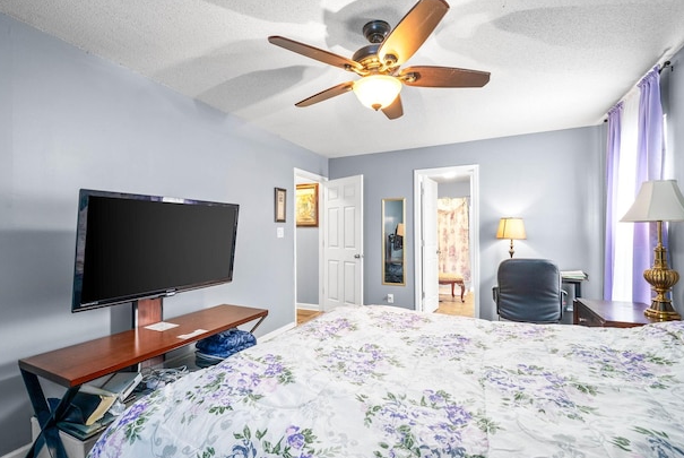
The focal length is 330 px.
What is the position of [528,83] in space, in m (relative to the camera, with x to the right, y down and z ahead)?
(1.51, -1.18, 2.61)

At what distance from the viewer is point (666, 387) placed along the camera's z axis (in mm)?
1034

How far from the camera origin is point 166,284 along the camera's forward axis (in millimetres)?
2354

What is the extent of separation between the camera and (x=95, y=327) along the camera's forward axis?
222 centimetres

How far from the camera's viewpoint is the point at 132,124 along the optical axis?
248cm

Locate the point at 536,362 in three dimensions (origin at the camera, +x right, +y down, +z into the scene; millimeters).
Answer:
(765, 524, 1275)

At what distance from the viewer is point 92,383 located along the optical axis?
78.7 inches

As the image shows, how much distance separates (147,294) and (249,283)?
4.40 ft

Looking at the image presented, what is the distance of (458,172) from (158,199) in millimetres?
3622

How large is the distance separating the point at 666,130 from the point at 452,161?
227 centimetres

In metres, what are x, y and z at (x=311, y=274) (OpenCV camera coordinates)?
(-0.51, 0.76, 5.47)

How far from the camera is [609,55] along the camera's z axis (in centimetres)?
222

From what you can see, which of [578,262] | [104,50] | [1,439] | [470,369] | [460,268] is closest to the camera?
[470,369]

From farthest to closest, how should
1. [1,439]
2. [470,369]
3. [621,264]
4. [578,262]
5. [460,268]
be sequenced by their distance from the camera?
[460,268]
[578,262]
[621,264]
[1,439]
[470,369]

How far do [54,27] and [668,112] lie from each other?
4041mm

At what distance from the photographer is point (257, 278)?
11.9 feet

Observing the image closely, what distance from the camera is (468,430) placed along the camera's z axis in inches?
33.1

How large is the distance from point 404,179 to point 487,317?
2.16 meters

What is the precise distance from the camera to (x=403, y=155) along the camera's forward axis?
473 cm

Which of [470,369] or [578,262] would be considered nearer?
[470,369]

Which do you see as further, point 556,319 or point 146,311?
point 556,319

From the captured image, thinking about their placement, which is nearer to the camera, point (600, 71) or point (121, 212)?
point (121, 212)

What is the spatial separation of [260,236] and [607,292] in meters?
3.68
